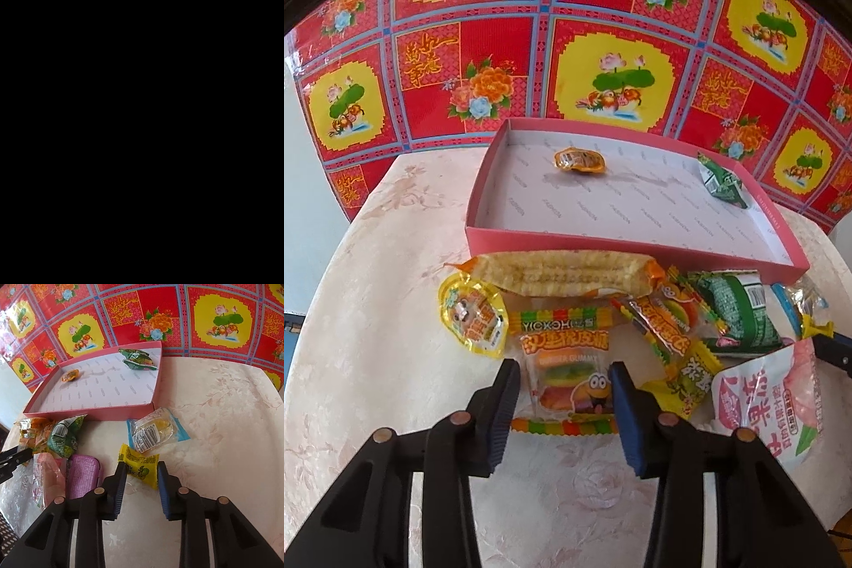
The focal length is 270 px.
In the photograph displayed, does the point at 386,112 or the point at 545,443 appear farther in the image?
the point at 386,112

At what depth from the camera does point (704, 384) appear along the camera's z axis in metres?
0.11

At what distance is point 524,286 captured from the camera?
118 millimetres

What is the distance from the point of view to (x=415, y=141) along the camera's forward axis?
0.761ft

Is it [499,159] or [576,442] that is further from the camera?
[499,159]

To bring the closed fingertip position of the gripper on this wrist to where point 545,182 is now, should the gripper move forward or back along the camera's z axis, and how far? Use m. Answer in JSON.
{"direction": "forward", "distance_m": 0.085}

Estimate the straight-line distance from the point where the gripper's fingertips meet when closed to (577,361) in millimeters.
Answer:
22

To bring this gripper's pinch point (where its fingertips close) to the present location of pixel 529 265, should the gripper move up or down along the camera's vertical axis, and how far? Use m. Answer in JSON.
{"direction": "up", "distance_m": 0.050}

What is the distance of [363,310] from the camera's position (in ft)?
0.41

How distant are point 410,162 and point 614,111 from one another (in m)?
0.21

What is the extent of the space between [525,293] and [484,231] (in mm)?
42

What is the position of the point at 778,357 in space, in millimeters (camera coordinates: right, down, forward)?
(104, 34, 98)

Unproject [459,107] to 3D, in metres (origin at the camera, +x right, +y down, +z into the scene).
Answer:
(-0.107, -0.180, 0.211)

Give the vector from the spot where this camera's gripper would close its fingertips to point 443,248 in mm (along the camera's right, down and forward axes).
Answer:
(-79, -66, 35)

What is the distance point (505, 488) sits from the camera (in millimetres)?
91

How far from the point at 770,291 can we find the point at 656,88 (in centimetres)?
22.0

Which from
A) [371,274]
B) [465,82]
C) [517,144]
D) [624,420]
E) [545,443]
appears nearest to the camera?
[624,420]

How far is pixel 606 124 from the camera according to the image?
0.24 m

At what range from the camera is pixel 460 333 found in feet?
0.40

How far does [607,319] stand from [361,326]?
0.14 m

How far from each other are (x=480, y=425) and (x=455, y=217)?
0.509 feet

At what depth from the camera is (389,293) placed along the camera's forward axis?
0.450 ft

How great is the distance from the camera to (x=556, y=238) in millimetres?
137

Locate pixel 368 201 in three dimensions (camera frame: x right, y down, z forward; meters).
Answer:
(-0.177, -0.077, 0.182)

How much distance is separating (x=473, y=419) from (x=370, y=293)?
0.12 metres

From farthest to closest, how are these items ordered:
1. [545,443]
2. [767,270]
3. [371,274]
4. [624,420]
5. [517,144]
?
[517,144] > [767,270] > [371,274] > [545,443] > [624,420]
